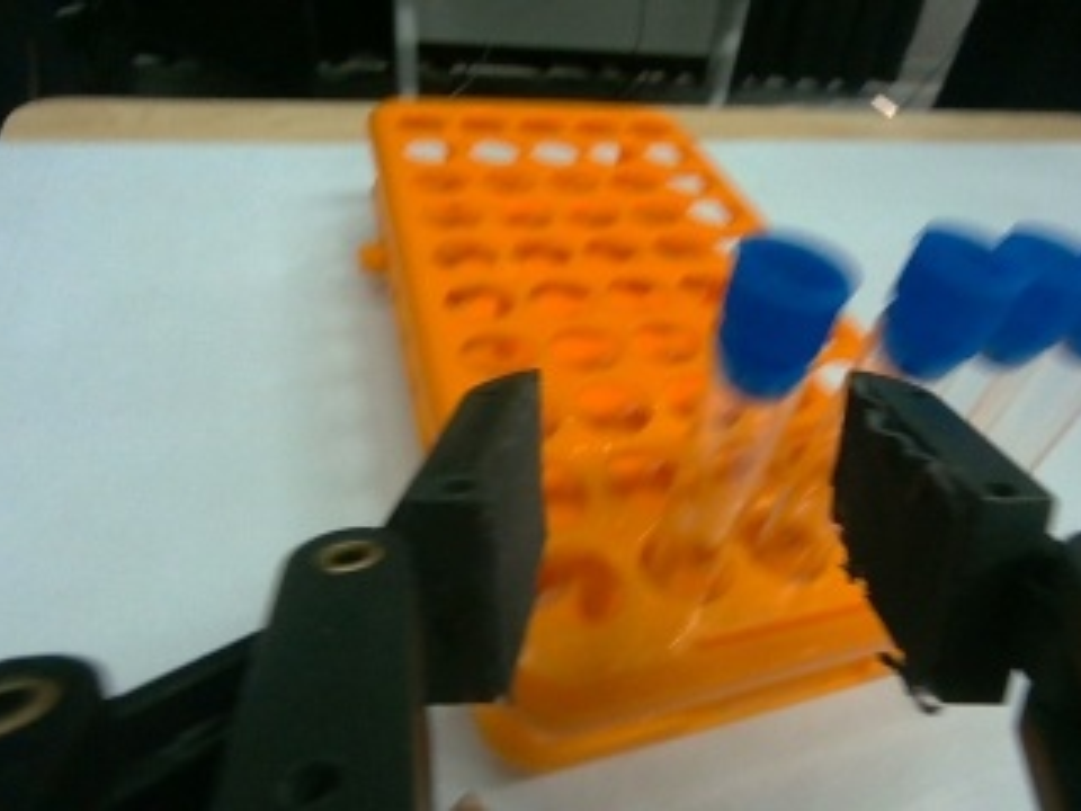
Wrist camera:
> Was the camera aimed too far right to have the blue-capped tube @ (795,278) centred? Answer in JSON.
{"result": "no"}
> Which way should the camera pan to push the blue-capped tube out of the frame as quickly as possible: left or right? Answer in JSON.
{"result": "left"}
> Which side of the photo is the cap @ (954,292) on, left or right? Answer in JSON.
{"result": "right"}
